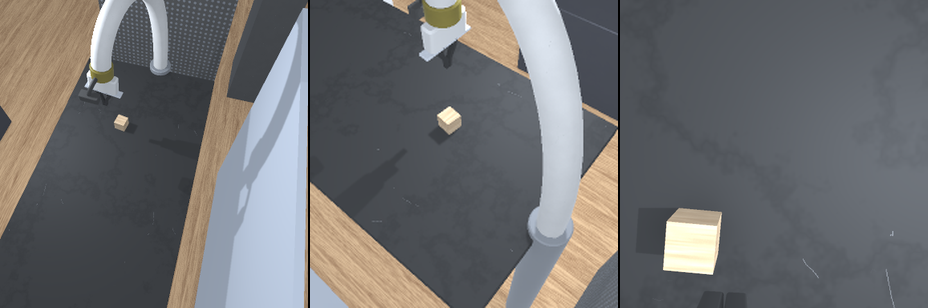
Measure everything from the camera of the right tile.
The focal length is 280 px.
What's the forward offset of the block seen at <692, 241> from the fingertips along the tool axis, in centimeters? The block seen at <692, 241> is 11.1 cm ahead.
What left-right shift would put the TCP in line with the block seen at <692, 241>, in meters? 0.040 m to the left, more or less.
